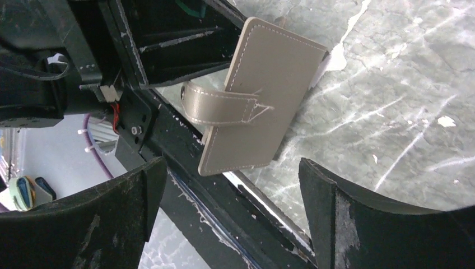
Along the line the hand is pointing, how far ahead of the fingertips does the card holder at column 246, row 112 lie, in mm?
31

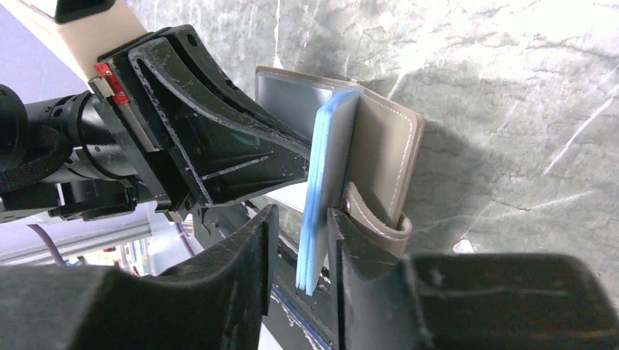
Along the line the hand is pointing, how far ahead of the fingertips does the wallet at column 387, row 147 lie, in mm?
13

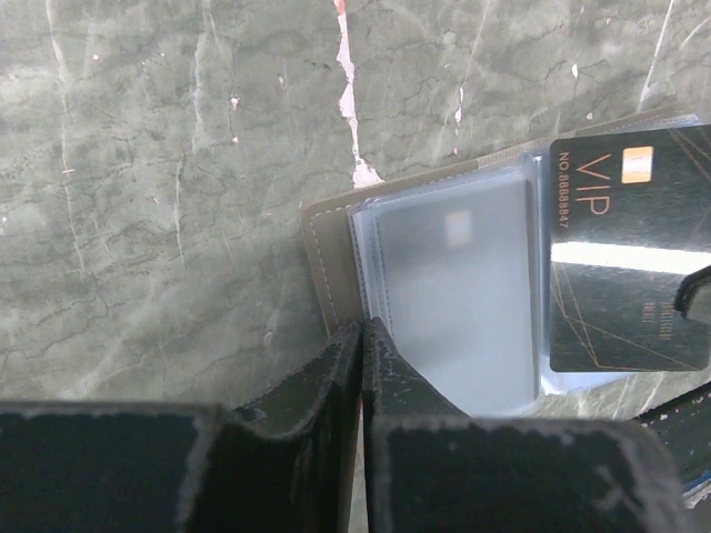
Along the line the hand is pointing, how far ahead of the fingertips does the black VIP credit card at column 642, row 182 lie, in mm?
35

